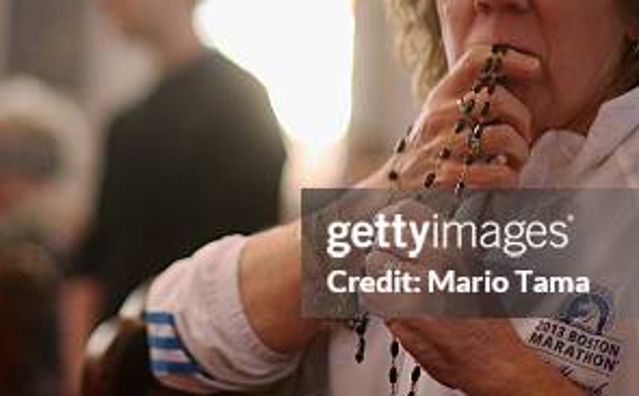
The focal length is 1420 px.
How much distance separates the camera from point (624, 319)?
1205 mm

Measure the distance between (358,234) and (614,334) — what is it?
236mm

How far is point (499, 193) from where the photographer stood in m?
1.23

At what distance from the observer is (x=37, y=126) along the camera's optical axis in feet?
13.8

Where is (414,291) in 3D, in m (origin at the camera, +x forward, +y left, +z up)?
(1.22, -0.08, -0.08)

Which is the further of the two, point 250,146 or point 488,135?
point 250,146

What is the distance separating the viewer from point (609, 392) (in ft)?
3.98

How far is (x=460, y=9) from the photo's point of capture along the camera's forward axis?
1.33 metres

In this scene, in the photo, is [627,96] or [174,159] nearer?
[627,96]

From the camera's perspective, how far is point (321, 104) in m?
6.56

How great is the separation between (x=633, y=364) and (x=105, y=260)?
212cm

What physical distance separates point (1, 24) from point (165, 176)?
4792mm

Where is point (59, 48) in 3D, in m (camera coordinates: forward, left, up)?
(7.54, 1.40, 0.80)

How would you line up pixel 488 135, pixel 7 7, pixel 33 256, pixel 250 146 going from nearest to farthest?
pixel 488 135 < pixel 250 146 < pixel 33 256 < pixel 7 7

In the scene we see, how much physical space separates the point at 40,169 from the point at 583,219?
298 centimetres

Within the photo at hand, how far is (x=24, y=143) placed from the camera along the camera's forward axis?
13.5ft

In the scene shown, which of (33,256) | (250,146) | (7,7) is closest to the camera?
(250,146)

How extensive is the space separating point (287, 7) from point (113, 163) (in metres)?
3.38

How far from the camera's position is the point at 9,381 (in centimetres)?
344

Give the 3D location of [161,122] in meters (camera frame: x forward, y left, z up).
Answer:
(3.04, 0.34, 0.16)

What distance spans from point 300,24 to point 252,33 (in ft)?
1.49

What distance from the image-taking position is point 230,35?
6013 mm
